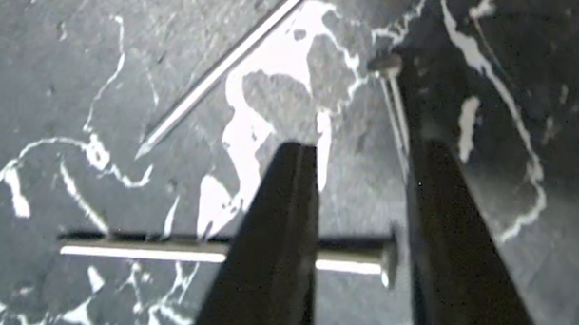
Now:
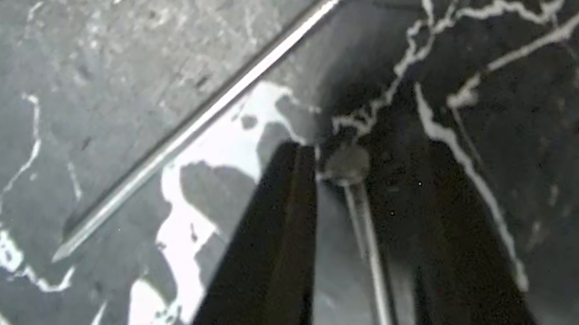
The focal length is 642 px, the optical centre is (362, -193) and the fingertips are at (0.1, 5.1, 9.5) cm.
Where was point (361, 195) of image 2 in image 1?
[396, 97]
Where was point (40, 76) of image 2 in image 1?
out of view
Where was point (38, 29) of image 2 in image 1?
out of view
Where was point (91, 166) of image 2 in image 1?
[167, 77]
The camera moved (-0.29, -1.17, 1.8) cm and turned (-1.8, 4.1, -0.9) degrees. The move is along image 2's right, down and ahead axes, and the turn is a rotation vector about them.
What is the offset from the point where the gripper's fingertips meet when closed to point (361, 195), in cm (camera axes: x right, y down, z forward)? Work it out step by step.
Match in image 1: (396, 97)
Lens distortion: small
Without the rotation = (396, 97) rotated by (1.8, -4.1, 0.9) degrees = (346, 73)
Parallax in y = 73 - 195 = -122 px
Pixels from centre = 73 - (-193) = 266 px
Depth = (focal length · move down - pixels from centre · move ahead) / parallax = (642 · (-1.17) - 266 · 1.8) / (-122) = (-751.14 - 478.8) / (-122) = -1229.94 / (-122) = 10.1 cm
Right of the camera ≈ 0.0 cm
Down from the camera ≈ 5.7 cm
From the fingertips = (right, down, depth) - fingertips = (0.0, 5.7, 10.1) - (0.1, 5.1, 9.5) = (-0.1, 0.6, 0.6) cm
Is that point where the fingertips would close? yes
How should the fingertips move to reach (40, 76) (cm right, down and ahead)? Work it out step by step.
Match in image 1: out of view, so can't triangulate
Estimated depth ≈ 11.2 cm
Right of the camera ≈ -5.6 cm
Down from the camera ≈ 4.4 cm
From the fingertips = (right, down, depth) - fingertips = (-5.6, 4.4, 11.2) - (0.1, 5.1, 9.5) = (-5.7, -0.7, 1.7) cm
Is that point where the fingertips would close? no
